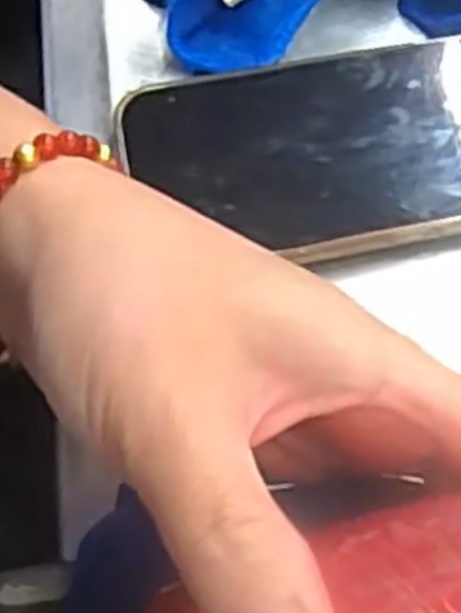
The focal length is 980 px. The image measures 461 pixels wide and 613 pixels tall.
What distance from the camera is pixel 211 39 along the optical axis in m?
0.368

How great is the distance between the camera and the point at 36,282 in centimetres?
21.5

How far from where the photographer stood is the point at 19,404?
17.44 inches

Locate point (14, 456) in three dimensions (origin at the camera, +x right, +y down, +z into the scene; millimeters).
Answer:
(-90, 63, 426)

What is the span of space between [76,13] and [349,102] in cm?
11.3

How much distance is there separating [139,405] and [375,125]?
0.588 feet

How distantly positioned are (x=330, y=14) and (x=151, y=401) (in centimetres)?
23.7

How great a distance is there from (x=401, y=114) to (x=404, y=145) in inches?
0.49

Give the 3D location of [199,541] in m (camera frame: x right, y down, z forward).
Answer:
(-0.005, 0.041, 0.172)

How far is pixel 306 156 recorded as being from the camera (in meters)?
0.331

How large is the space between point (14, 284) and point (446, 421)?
102mm

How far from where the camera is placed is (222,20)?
367 mm

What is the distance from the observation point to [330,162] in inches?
13.00

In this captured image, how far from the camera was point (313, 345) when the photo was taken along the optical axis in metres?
0.203

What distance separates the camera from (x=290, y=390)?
204 mm

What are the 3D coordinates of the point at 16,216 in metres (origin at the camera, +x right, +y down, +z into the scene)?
(-0.048, -0.021, 0.228)

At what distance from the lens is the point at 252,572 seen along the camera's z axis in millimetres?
169
